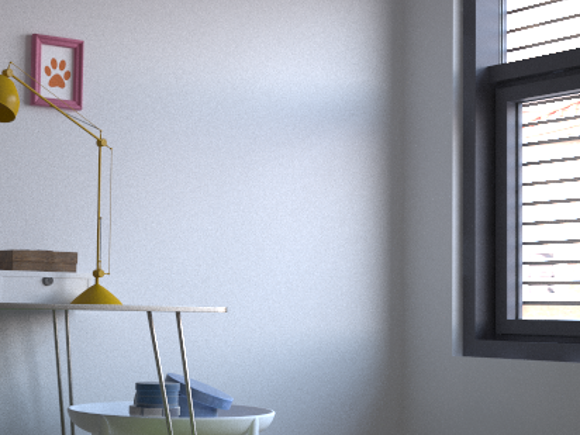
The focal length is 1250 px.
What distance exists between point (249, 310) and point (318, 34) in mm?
1037

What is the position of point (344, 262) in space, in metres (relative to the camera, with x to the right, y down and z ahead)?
(0.19, 0.16, 4.55)

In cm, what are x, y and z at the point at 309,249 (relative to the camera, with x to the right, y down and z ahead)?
(6, 12, 445)

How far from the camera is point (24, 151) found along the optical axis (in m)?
3.79

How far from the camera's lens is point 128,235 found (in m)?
4.00

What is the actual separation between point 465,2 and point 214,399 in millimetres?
1882

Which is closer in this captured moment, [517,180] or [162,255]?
[162,255]

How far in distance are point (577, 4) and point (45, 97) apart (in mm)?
1844

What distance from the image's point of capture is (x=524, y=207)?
177 inches

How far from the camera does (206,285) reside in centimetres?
418

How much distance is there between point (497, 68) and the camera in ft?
14.9

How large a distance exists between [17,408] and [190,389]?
1.93ft

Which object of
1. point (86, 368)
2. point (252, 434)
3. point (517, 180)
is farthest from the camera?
point (517, 180)

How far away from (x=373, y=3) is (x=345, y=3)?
0.14m

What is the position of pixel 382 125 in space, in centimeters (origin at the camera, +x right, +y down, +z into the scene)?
(34, -34, 469)

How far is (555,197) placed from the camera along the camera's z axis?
440 cm

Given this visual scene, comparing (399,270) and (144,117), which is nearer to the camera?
(144,117)

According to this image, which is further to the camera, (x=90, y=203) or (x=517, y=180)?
(x=517, y=180)

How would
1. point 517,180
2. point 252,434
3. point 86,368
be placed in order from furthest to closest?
1. point 517,180
2. point 86,368
3. point 252,434

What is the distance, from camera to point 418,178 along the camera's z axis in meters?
4.68

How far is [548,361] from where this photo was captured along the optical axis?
13.8 feet

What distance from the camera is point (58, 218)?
384 centimetres

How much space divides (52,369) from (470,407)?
58.9 inches
